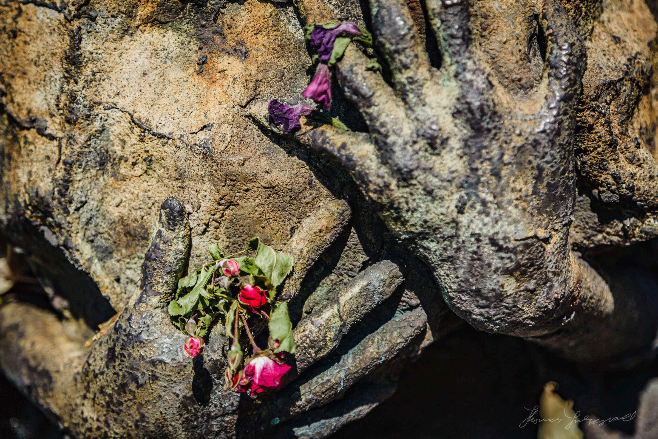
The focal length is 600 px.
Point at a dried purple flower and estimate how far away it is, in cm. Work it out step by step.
Location: (329, 37)
Endpoints: (311, 47), (356, 25)
Apparent size = √((356 - 311)² + (47 - 25)²) = 50 px
Physical size ≈ 2.6 cm
Depth = focal length × physical size / apparent size = 600 × 2.6 / 50 = 31.2 cm
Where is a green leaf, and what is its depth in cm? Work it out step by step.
Location: (281, 329)
Endpoints: (278, 305), (285, 351)
Apparent size = √((285 - 278)² + (351 - 305)²) = 47 px
Physical size ≈ 2.4 cm
Depth = focal length × physical size / apparent size = 600 × 2.4 / 47 = 30.6 cm
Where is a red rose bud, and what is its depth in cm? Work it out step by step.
Location: (263, 374)
Endpoints: (240, 382), (289, 366)
Apparent size = √((289 - 240)² + (382 - 366)²) = 52 px
Physical size ≈ 2.7 cm
Depth = focal length × physical size / apparent size = 600 × 2.7 / 52 = 31.2 cm
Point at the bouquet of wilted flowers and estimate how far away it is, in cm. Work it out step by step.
Location: (235, 310)
Endpoints: (216, 244), (261, 390)
Apparent size = √((261 - 216)² + (390 - 244)²) = 153 px
Physical size ≈ 8.2 cm
Depth = focal length × physical size / apparent size = 600 × 8.2 / 153 = 32.2 cm
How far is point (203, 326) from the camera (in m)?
0.334
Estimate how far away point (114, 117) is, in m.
0.372
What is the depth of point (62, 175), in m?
0.395
